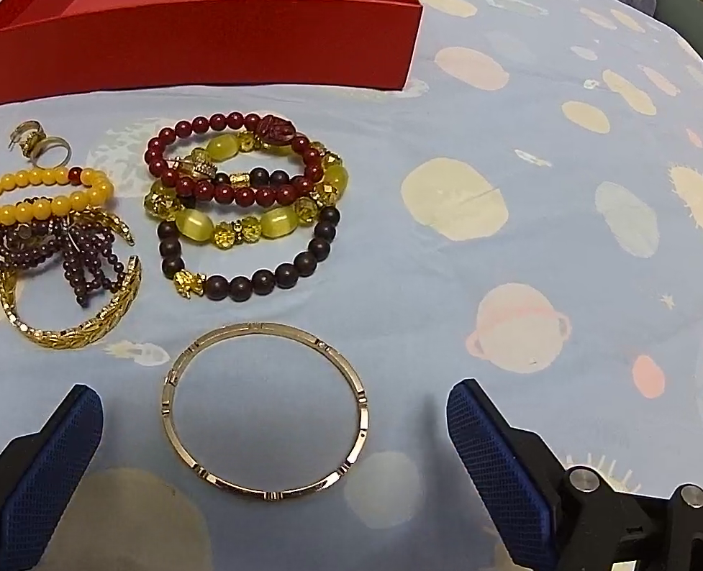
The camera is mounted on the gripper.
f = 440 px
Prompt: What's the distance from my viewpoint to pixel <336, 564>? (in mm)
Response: Pixel <336, 564> sits about 108 mm away.

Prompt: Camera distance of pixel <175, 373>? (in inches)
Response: It's roughly 5.0 in from the lens.

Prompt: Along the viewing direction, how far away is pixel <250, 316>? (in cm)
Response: 14.2 cm, roughly.

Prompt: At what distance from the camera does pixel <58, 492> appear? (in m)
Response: Around 0.075 m.

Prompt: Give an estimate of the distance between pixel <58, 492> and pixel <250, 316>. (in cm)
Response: Roughly 8.2 cm in a straight line.

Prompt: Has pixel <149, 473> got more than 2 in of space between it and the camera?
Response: yes

